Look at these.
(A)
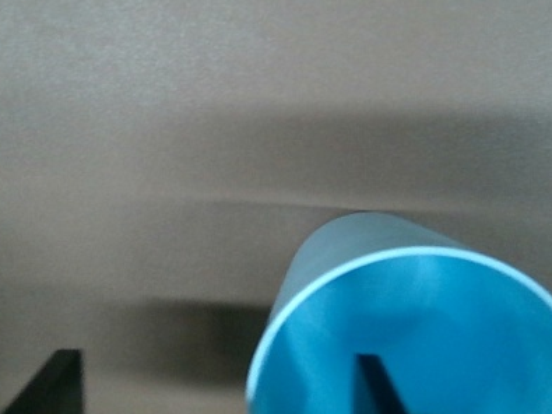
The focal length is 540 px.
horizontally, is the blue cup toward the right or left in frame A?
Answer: Right.
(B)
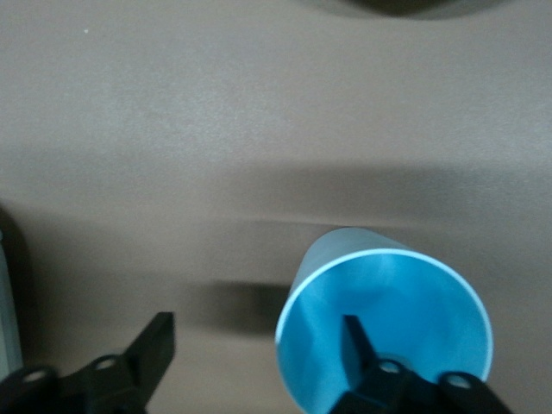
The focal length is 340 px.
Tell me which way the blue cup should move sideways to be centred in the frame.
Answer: Left.
